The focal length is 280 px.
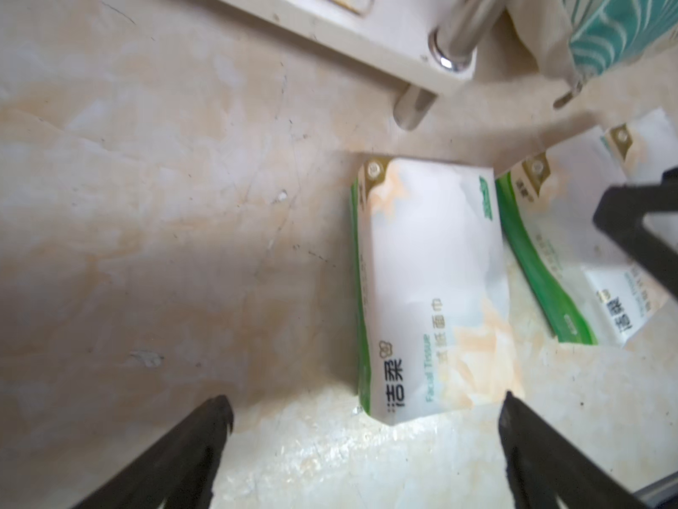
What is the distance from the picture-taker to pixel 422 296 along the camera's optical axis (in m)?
0.15

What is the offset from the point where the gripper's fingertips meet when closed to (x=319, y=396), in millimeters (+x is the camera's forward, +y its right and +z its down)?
(86, -19, 34)

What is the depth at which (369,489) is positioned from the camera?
0.582 ft

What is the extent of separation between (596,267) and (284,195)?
0.22 metres

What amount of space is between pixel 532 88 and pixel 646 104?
0.578ft

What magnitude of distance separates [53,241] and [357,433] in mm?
203

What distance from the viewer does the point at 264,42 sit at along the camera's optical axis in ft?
0.72

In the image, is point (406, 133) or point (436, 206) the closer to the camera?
point (436, 206)

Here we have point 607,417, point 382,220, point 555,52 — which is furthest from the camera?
point 607,417

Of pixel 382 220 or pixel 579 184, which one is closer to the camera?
pixel 382 220

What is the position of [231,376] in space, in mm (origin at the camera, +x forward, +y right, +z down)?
(174, -62, 67)

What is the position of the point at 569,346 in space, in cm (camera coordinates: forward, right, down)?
(22.9, 19.6, 7.3)

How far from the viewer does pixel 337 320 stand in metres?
0.19

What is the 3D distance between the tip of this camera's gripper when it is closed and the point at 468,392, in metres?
0.08

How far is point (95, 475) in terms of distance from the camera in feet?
0.50

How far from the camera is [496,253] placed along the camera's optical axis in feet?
0.54

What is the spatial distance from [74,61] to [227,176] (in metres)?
0.11

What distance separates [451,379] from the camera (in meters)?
0.14

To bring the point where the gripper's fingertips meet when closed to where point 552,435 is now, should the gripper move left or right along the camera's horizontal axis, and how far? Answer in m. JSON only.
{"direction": "right", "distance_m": 0.048}

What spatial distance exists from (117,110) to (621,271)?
344 millimetres

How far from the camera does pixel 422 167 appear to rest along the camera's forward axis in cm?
16.6

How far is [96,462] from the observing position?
154 mm

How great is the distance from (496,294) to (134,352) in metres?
0.20

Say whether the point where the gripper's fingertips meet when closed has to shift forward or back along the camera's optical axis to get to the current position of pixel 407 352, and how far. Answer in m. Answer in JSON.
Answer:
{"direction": "forward", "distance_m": 0.046}

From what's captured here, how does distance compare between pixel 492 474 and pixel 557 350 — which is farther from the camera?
pixel 557 350

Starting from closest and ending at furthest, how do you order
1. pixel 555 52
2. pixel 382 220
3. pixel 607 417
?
pixel 382 220, pixel 555 52, pixel 607 417

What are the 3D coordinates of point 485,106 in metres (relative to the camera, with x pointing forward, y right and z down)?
(0.258, 0.139, -0.130)
